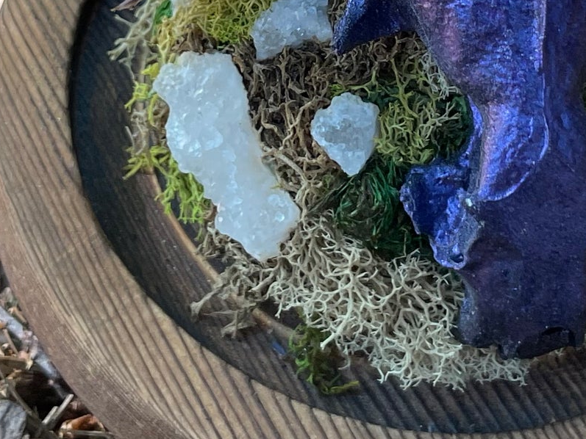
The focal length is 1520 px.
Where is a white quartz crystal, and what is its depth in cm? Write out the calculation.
Position in the image: (225, 150)
Edge pixels: (181, 56), (273, 255)
Span in the image = √((273 - 181)² + (255 - 56)²) = 219 px
Real span ≈ 3.7 cm
Distance from the camera = focal length × real span / span in the image = 1520 × 3.7 / 219 = 25.7 cm
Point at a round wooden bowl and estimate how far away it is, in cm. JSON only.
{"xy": [381, 429], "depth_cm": 24.5}
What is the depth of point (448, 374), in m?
0.252
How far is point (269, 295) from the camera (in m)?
0.256
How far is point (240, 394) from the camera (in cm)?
24.6
